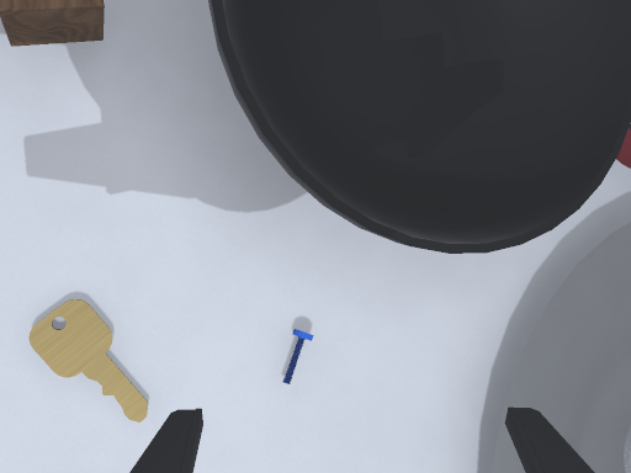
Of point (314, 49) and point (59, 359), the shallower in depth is point (59, 359).
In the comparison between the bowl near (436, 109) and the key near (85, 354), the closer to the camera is the key.
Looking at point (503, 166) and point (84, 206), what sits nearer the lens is point (84, 206).
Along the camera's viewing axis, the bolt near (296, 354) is 197 mm out.
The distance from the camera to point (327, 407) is 204 mm.
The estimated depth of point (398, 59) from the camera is 219 mm.
